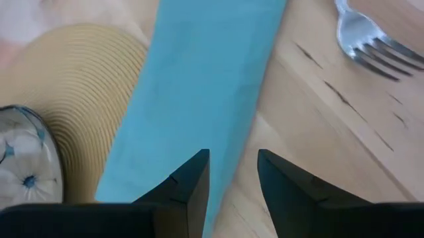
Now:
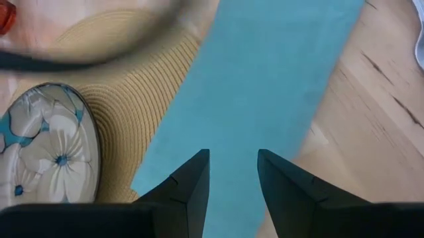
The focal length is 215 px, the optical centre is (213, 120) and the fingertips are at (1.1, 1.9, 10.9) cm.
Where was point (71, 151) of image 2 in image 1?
[37, 171]
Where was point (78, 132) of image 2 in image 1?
[41, 152]
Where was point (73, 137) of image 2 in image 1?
[38, 157]
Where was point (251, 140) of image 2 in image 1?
[202, 138]
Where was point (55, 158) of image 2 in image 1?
[23, 180]
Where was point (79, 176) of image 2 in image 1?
[47, 194]
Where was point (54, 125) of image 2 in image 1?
[18, 148]
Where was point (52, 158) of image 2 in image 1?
[20, 181]
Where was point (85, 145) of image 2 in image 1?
[49, 163]
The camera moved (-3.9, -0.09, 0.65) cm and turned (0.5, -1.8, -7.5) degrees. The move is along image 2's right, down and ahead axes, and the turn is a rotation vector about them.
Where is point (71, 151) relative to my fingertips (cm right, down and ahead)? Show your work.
Match in image 1: (37, 171)
Lens distortion: small, but the parallax is too slight for a reliable depth
Depth by eye ~ 24.7 cm
Right of the camera ~ -16.4 cm
Down from the camera ~ 3.7 cm
Offset = (right, down, depth) - fingertips = (-16.4, 3.7, 24.7) - (1.1, 1.9, 10.9) = (-17.5, 1.8, 13.8) cm
If I closed now, would that point be between the fingertips? no
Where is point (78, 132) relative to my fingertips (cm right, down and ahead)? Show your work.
Match in image 1: (41, 152)
Lens distortion: small
With the camera's turn undone = (41, 152) rotated by (-0.5, 1.8, 7.5) degrees = (49, 131)
Disparity in x = 49 - 78 = -29 px
Pixels from centre = 49 - 213 = -164 px
Depth = (focal length * move right - pixels from centre * move ahead) / disparity = (215 * (-3.9) - (-164) * 0.65) / (-29) = (-838.5 - (-106.6)) / (-29) = -731.9 / (-29) = 25.2 cm
Right of the camera = (x - centre x) * depth / focal length = (78 - 213) * 25.2 / 215 = -15.8 cm
Down from the camera = (y - centre y) * depth / focal length = (132 - 120) * 25.2 / 215 = 1.4 cm
Offset = (right, down, depth) - fingertips = (-15.8, 1.4, 25.2) - (1.1, 1.9, 10.9) = (-16.9, -0.5, 14.3) cm
If I closed now, would that point be between the fingertips? no
